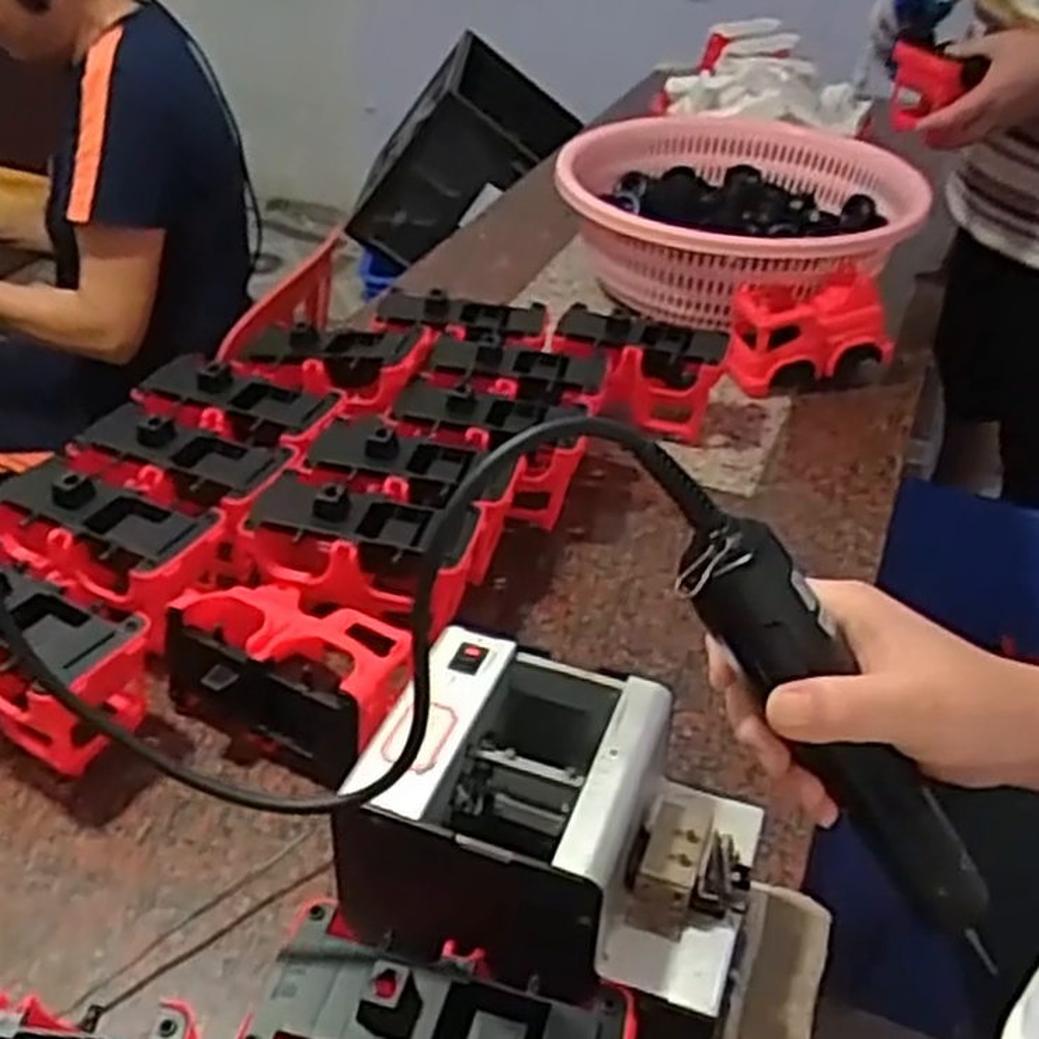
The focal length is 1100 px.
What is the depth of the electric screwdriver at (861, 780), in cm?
41.2
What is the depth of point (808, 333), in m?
1.037
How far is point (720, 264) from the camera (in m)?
1.145
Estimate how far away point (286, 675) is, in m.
0.651
